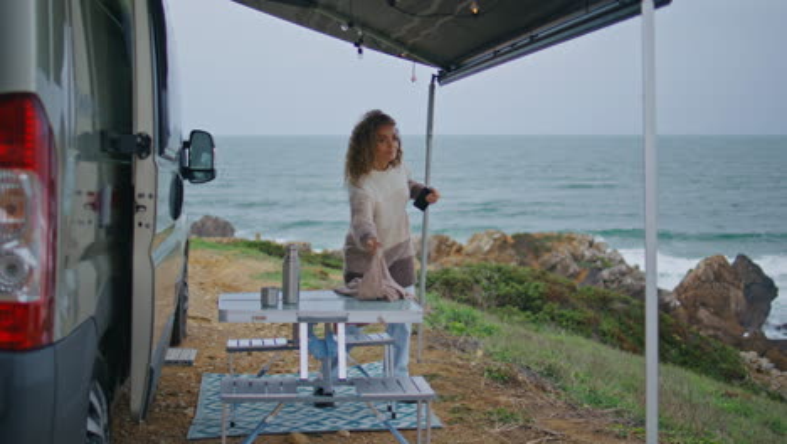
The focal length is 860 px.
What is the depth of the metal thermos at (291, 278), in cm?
405.9
